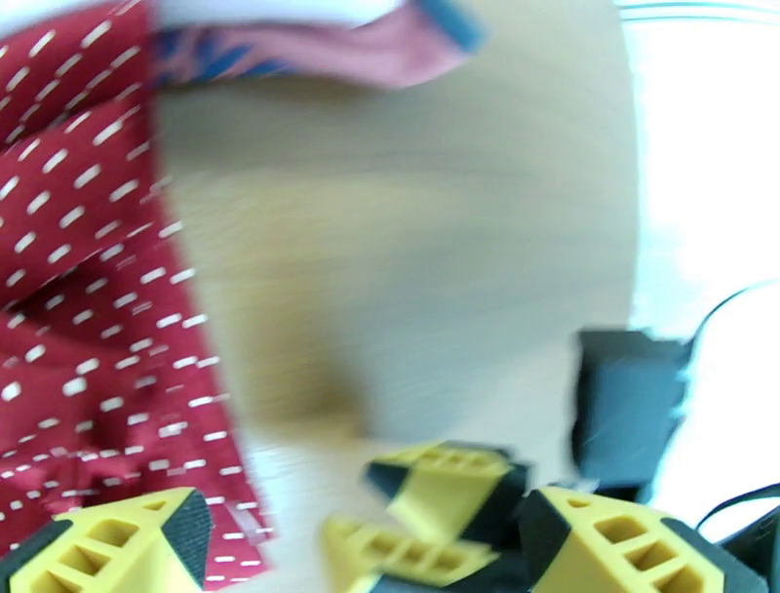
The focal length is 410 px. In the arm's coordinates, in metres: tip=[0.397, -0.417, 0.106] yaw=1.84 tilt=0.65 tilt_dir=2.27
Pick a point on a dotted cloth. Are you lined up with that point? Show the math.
Dotted cloth: at (83, 293)
Where the gripper would land if lowered vertically: (251, 383)
Error right in the picture ≈ -0.064 m
Error up in the picture ≈ 0.046 m
Picture right, in the arm's axes = (cos(yaw), sin(yaw)) = (cos(1.84), sin(1.84)) = (-0.266, 0.964)
Picture up, in the arm's axes = (-sin(yaw), cos(yaw)) = (-0.964, -0.266)
Move = error right × picture right + error up × picture up = -0.064 × (-0.266, 0.964) + 0.046 × (-0.964, -0.266) = (-0.027, -0.074) m
Goal = tip + move = (0.397, -0.417) + (-0.027, -0.074) = (0.370, -0.491) m
Distance to move = √((-0.027)² + (-0.074)²) = 0.079 m
Lined up (within 0.02 m)? 0.079 ≥ 0.02, so no
